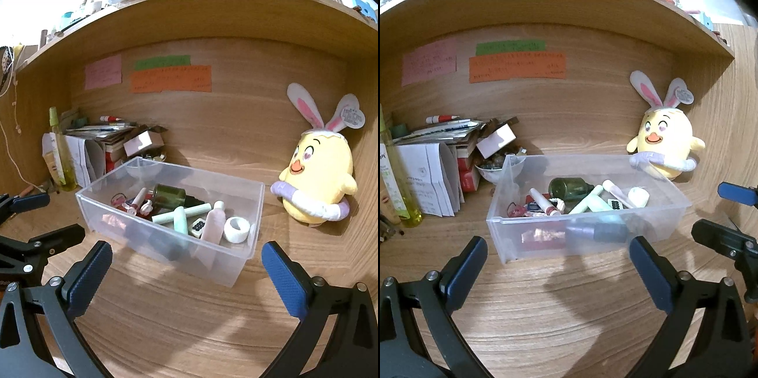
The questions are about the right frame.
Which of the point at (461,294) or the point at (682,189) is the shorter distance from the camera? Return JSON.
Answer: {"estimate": "point at (461,294)"}
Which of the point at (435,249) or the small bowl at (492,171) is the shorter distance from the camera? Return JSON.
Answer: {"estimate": "point at (435,249)"}
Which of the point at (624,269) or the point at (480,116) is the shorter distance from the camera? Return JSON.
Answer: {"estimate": "point at (624,269)"}
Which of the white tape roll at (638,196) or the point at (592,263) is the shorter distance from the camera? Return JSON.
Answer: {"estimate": "point at (592,263)"}
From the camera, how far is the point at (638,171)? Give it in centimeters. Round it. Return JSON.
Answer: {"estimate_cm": 34}
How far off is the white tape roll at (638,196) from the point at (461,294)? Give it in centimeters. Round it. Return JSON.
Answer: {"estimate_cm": 29}
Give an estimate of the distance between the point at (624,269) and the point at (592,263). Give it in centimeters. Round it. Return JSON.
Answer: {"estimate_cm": 4}
